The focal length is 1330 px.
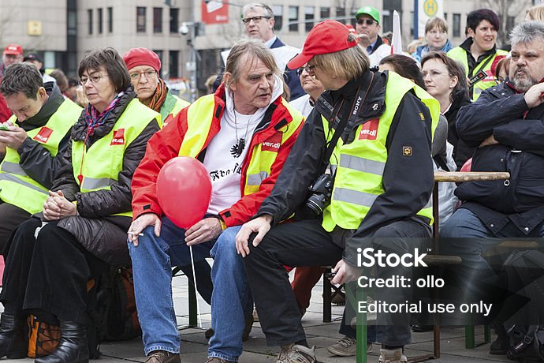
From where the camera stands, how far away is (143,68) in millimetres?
9018

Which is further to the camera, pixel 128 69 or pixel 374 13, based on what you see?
pixel 374 13

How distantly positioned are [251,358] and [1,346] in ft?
4.73

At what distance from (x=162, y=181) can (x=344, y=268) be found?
1123mm

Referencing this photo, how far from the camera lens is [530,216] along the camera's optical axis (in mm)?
7356

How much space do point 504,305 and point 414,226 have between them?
1.02 m

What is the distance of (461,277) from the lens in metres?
7.12

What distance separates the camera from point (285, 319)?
6839mm

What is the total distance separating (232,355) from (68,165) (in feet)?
5.50

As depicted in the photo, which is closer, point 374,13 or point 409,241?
point 409,241

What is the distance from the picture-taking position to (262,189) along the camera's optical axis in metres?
7.23

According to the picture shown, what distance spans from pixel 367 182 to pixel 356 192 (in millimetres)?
75

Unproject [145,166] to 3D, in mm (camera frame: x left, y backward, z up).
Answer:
(707, -7412, 81)

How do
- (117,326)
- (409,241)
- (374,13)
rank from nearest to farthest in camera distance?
(409,241)
(117,326)
(374,13)

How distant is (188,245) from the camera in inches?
286

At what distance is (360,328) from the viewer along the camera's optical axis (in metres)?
6.78

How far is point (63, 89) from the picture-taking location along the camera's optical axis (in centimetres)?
1585

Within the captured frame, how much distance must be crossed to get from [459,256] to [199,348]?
178 centimetres

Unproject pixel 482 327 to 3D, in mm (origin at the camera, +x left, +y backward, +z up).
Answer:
(-1301, -8187, -897)

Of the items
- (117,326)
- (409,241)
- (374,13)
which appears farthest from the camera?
(374,13)

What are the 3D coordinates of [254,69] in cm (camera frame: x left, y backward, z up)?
(10, -725, 61)

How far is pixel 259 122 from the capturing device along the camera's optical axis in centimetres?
737

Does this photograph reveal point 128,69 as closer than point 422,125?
No
